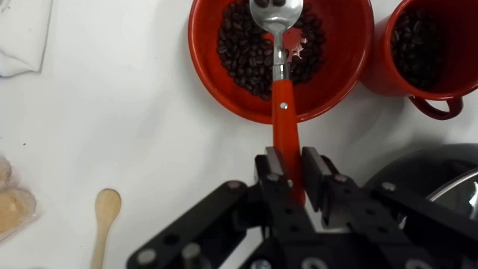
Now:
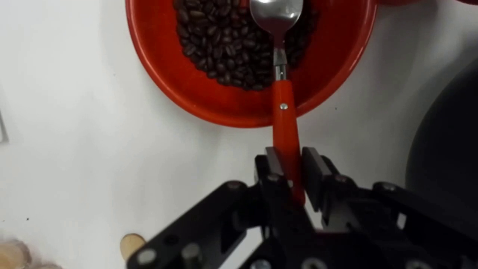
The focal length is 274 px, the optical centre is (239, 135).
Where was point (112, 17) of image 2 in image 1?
[174, 16]
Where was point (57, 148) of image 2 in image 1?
[81, 96]
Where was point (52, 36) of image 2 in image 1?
[119, 9]
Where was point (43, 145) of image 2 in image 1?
[70, 88]
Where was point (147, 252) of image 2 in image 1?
on the gripper
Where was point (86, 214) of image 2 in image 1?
[79, 159]
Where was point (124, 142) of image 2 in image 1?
[140, 112]
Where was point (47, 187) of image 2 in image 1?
[56, 124]
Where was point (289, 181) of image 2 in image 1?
on the gripper
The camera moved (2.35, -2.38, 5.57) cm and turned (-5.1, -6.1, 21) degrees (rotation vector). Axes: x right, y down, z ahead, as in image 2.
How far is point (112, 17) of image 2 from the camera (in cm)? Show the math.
In image 1: (174, 16)
Lens distortion: small
Corrected for the turn = (174, 16) rotated by (5.1, 6.1, -21) degrees = (159, 17)
Disparity in x = 159 - 112 = 47 px
Pixels from centre = 159 - 239 = -80 px
Depth = (focal length * move right - pixels from centre * move ahead) / disparity = (274 * 2.35 - (-80) * 5.57) / 47 = (643.9 - (-445.6)) / 47 = 1089.5 / 47 = 23.2 cm
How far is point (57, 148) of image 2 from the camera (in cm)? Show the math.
In image 1: (81, 96)
Lens distortion: small
Corrected for the turn = (81, 96) rotated by (5.1, 6.1, -21) degrees = (109, 126)
Disparity in x = 109 - 57 = 52 px
Pixels from centre = 109 - 239 = -130 px
Depth = (focal length * move right - pixels from centre * move ahead) / disparity = (274 * 2.35 - (-130) * 5.57) / 52 = (643.9 - (-724.1)) / 52 = 1368 / 52 = 26.3 cm
